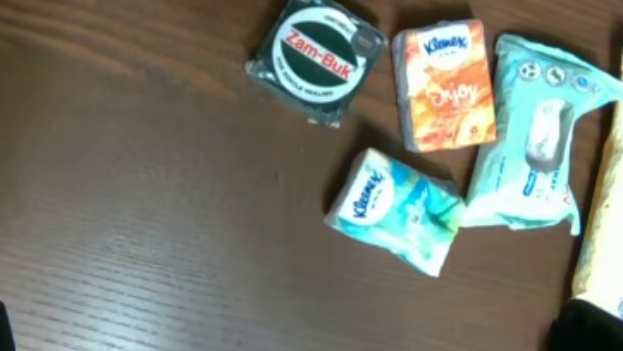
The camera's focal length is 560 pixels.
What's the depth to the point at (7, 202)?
318mm.

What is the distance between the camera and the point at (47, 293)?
327mm.

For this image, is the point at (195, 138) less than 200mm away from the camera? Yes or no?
No.

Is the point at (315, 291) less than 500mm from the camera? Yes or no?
Yes.

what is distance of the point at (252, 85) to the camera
342mm.

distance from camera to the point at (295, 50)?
316mm.

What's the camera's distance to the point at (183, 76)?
333mm.

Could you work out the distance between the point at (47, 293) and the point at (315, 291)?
163mm.

